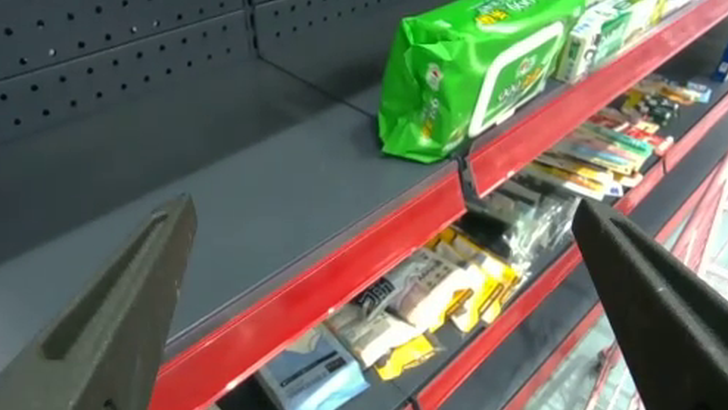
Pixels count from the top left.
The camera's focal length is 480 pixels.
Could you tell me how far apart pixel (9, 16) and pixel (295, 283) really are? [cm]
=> Around 35.4 centimetres.
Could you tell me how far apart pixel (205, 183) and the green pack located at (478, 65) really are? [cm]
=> Around 23.1 centimetres.
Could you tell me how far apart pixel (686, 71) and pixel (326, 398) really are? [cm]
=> Around 142.8 centimetres.
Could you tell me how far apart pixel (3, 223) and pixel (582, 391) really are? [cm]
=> Around 130.3 centimetres.
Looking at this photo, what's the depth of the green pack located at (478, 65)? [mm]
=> Around 359 millimetres.
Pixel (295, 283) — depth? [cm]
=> Around 32.2 centimetres.
